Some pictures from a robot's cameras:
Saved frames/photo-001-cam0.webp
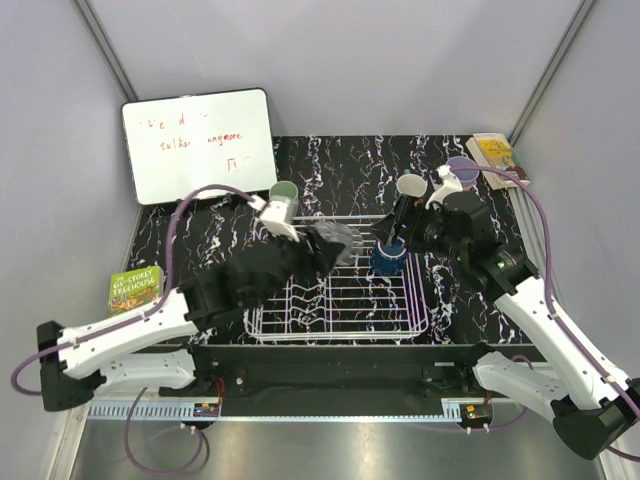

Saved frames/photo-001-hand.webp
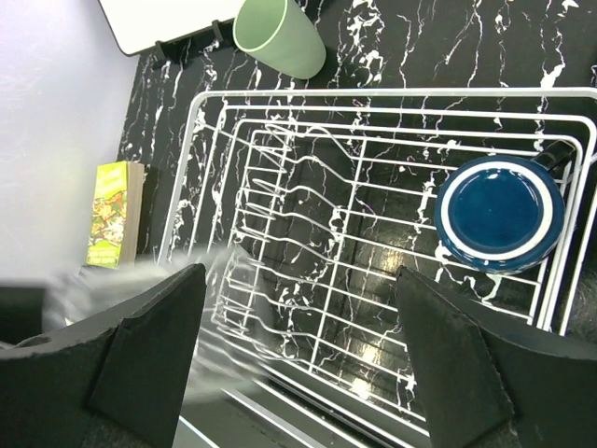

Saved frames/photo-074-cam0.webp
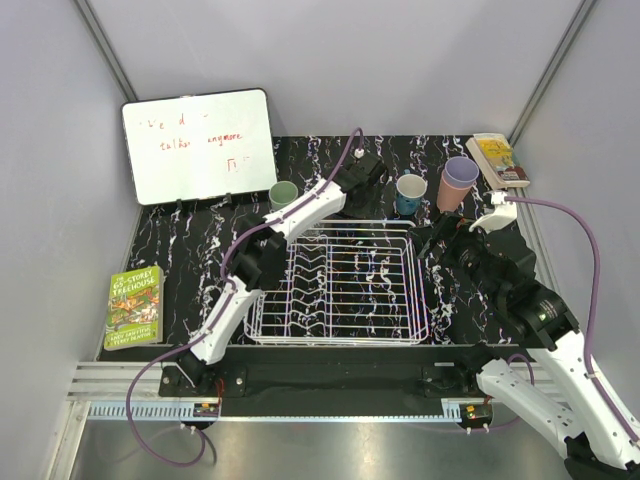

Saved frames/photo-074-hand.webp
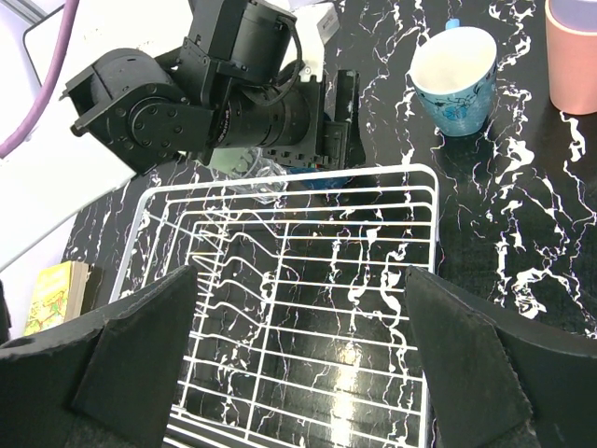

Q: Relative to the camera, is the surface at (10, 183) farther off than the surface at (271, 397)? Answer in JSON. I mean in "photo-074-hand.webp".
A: {"estimate": false}
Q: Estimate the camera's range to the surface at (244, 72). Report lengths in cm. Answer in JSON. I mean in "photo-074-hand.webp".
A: {"estimate_cm": 27.0}
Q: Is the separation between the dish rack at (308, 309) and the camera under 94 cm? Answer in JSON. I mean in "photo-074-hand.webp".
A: {"estimate": true}
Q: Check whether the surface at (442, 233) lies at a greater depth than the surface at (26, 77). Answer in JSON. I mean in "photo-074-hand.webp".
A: {"estimate": false}
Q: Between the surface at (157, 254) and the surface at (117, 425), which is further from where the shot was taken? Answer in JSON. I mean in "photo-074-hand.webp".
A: {"estimate": "surface at (157, 254)"}
